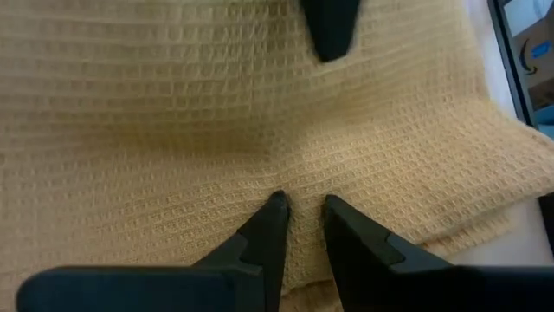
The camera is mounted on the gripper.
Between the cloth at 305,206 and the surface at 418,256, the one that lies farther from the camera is the cloth at 305,206.
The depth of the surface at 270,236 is 7.2 centimeters.
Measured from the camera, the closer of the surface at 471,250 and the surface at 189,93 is the surface at 189,93.
